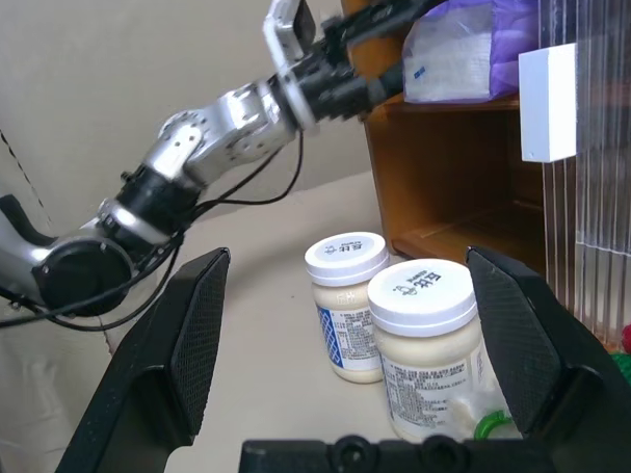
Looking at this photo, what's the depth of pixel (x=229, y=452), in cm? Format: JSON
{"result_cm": 26.2}

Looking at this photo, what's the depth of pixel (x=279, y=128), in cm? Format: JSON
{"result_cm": 33.1}

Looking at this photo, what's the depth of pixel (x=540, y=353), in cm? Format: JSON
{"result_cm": 7.3}

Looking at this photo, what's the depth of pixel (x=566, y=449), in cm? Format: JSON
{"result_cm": 7.2}

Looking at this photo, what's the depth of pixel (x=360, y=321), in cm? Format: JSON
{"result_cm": 27.2}

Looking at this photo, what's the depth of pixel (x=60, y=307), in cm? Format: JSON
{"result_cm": 31.6}

